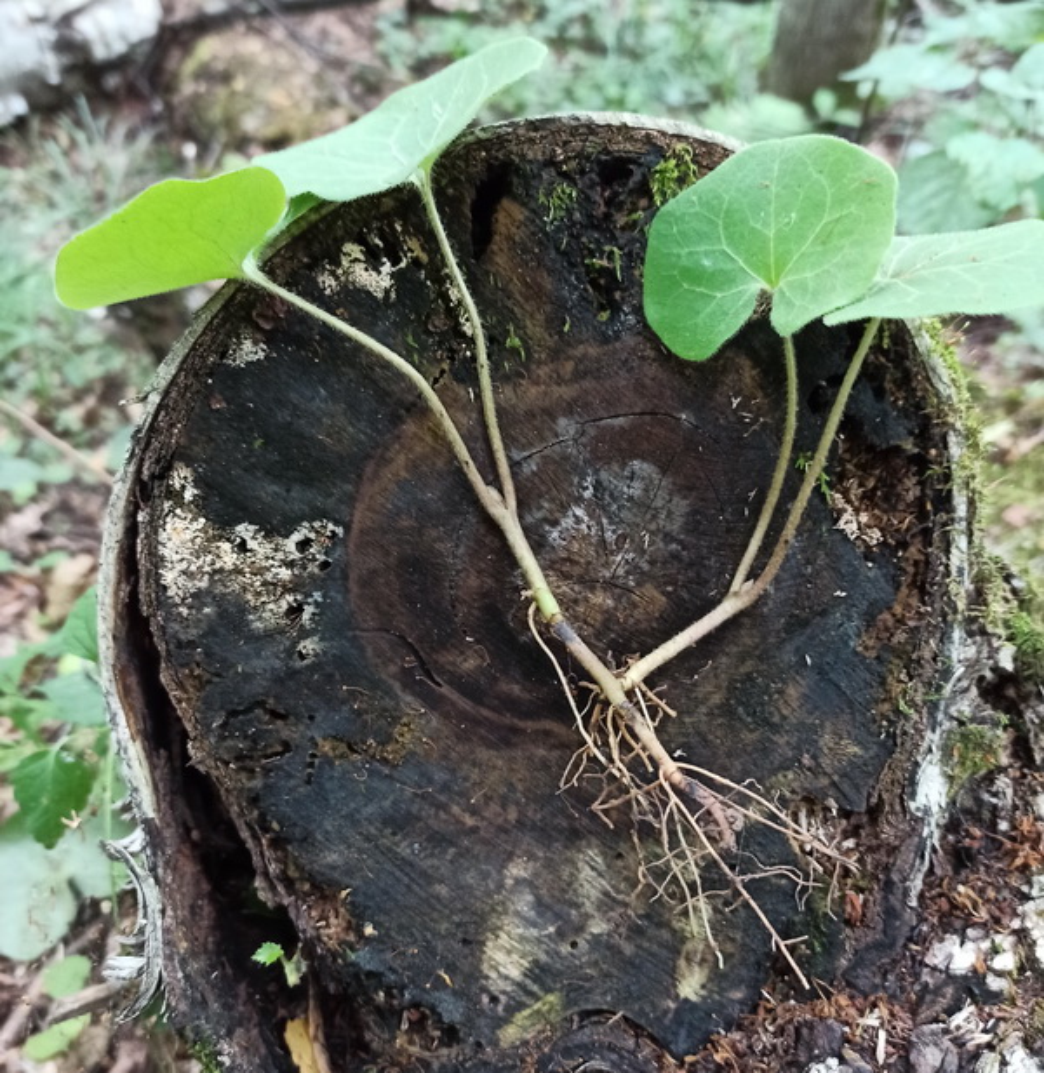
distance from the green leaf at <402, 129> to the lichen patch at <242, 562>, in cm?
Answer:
10.5 cm
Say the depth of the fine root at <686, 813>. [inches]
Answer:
11.6 in
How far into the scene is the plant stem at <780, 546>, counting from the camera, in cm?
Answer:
29.6 cm
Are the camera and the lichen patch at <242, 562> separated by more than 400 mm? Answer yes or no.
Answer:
no
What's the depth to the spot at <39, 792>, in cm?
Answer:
35.6 cm
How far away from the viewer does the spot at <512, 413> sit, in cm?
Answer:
29.6 cm
